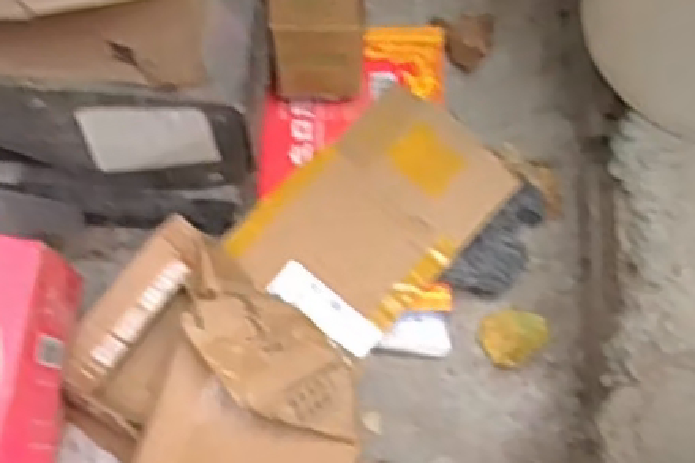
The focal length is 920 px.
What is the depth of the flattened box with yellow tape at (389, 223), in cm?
82.1
